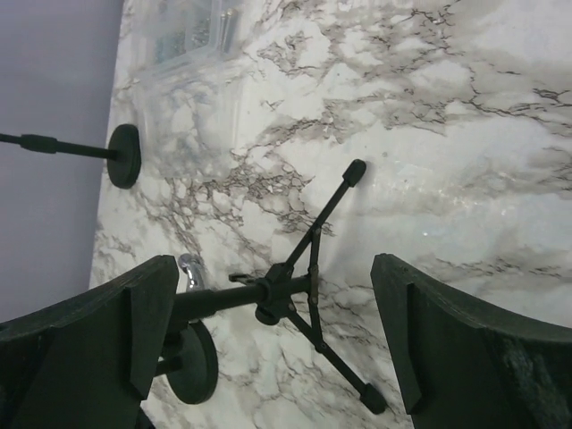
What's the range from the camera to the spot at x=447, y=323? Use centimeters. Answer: About 8.0 centimeters.
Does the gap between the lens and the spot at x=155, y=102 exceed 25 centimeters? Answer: Yes.
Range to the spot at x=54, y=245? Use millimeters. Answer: About 686 millimeters.
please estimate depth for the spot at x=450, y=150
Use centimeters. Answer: About 24.6 centimeters.
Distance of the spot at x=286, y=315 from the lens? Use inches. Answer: About 10.8 inches.
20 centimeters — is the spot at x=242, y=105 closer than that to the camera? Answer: No.
